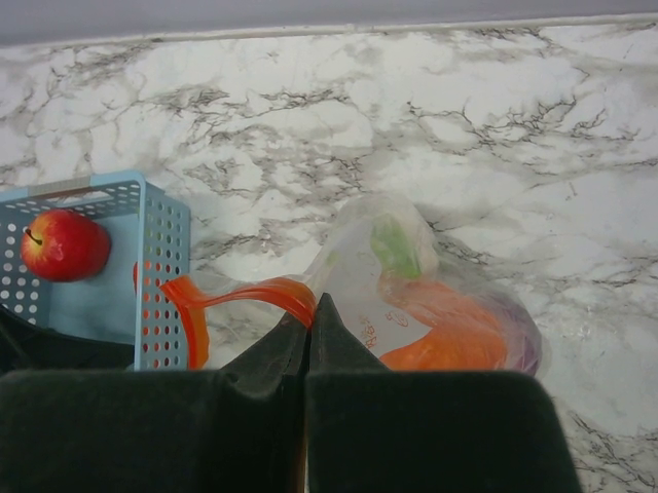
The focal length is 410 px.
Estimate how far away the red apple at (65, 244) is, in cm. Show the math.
Physical span ≈ 7.3 cm
Edge pixels: (54, 281), (76, 213)
Span in the image = √((76 − 54)² + (281 − 213)²) = 71 px
Distance = focal length × physical span ÷ span in the image = 410 × 7.3 ÷ 71 = 42.2 cm
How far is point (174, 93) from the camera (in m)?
0.483
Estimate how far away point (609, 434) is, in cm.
31.0
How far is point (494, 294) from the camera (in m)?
0.346
